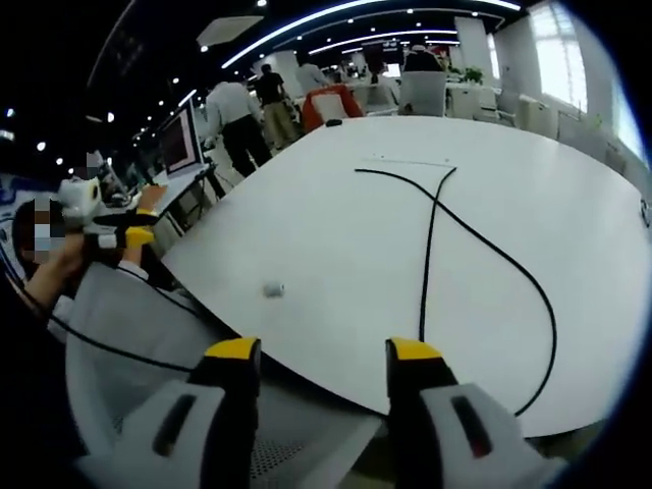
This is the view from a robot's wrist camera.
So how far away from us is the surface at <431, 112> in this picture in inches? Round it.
43 inches.
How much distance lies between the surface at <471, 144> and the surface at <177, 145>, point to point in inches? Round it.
41 inches.
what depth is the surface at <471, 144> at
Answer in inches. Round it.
22 inches.
